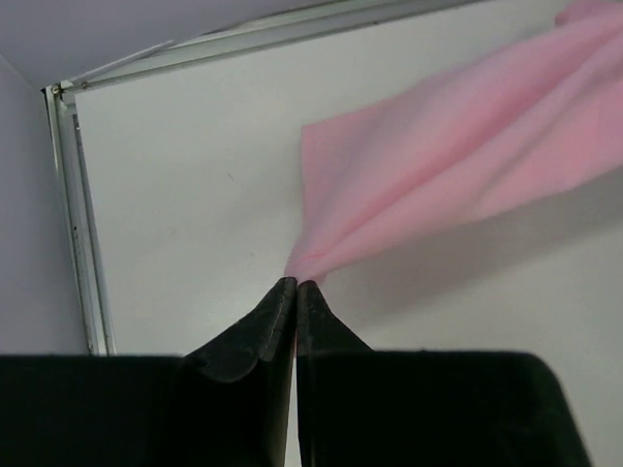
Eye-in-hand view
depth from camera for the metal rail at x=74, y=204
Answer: 22.4 in
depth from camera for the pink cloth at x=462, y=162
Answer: 10.6 in
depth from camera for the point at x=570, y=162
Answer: 11.6 in
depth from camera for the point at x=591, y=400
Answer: 19.3 in
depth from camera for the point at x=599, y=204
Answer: 22.0 in
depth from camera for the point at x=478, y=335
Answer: 20.1 in
